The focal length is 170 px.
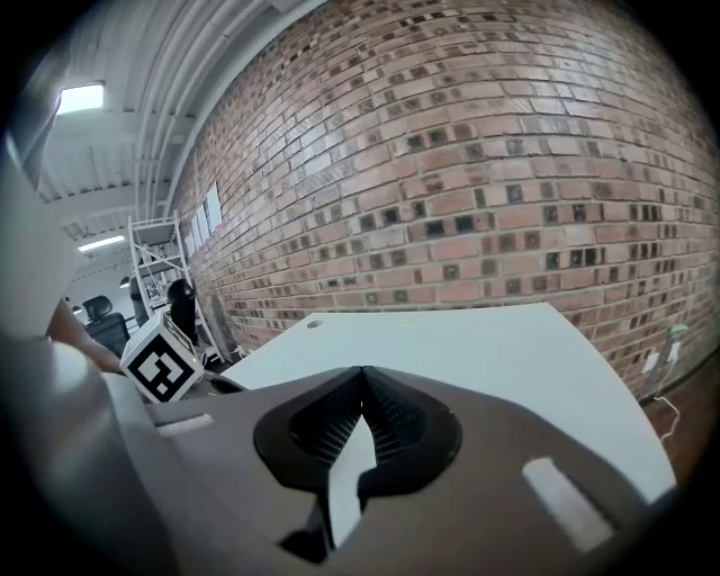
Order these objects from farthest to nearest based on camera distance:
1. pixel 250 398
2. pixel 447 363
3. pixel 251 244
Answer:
pixel 251 244, pixel 447 363, pixel 250 398

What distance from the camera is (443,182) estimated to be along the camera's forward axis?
372mm

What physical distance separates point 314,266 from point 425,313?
426mm

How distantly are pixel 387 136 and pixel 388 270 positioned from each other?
0.394m

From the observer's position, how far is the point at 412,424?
0.197ft

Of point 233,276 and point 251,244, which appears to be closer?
point 251,244

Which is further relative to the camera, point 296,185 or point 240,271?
point 240,271

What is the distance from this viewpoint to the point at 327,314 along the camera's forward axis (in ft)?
2.098

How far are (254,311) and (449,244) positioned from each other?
42.17 inches

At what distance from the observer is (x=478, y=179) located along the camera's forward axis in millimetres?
333

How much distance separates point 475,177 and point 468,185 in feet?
0.090

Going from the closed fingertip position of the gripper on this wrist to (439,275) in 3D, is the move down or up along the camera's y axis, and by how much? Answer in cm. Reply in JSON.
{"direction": "up", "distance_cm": 7.8}

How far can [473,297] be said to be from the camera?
0.421m

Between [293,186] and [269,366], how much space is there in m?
0.612

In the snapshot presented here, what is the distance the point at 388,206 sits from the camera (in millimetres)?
451

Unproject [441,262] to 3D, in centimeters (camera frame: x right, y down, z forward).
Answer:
(21.6, -5.8, 43.5)

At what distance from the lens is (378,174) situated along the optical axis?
17.10 inches

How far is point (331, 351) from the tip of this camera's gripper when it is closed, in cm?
31.2

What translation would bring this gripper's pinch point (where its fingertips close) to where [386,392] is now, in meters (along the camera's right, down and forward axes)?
(0.020, 0.003, -0.028)

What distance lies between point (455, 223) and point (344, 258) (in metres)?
0.349

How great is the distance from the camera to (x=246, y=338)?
113.1cm

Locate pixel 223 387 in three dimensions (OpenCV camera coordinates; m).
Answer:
(-0.191, 0.142, 0.172)

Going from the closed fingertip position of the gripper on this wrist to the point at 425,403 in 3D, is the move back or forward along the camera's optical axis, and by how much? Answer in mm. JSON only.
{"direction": "back", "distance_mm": 44}

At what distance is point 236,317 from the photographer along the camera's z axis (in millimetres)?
1116

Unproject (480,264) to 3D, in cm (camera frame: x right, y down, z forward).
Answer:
(31.1, -5.0, 39.0)

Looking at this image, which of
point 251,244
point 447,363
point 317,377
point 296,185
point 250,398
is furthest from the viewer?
point 251,244

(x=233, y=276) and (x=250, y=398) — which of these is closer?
(x=250, y=398)
